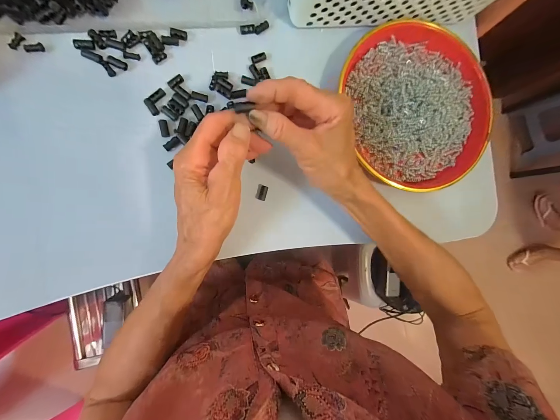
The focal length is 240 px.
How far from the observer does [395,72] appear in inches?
12.38

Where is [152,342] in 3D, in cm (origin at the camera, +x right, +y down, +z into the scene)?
(-12.7, 13.3, 23.7)

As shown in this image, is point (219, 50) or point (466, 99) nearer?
point (219, 50)

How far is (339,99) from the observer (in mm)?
202

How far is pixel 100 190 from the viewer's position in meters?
0.41

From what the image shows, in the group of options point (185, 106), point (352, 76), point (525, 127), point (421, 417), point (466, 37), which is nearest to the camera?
point (421, 417)

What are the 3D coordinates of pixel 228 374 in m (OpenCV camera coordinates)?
(-0.044, 0.142, 0.205)

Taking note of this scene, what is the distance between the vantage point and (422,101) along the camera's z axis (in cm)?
30.0

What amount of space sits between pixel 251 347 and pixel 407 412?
13.6 centimetres

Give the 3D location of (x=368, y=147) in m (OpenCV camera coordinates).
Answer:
(0.118, -0.084, 0.317)

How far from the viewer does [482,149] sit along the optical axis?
0.33 metres

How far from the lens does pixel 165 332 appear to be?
0.24m

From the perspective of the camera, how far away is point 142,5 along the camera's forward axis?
0.872 ft

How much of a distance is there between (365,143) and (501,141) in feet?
5.67

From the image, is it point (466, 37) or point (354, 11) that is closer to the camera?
point (354, 11)

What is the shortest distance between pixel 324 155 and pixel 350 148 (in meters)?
0.03

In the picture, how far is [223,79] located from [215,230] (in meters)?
0.20

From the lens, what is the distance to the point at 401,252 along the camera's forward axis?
26.3 centimetres

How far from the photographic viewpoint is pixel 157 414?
186 millimetres

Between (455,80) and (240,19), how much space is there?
0.31 metres

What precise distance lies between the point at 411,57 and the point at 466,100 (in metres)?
0.10

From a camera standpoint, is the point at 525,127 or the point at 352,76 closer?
the point at 352,76

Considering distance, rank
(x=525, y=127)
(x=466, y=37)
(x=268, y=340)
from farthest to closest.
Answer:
(x=525, y=127) → (x=466, y=37) → (x=268, y=340)
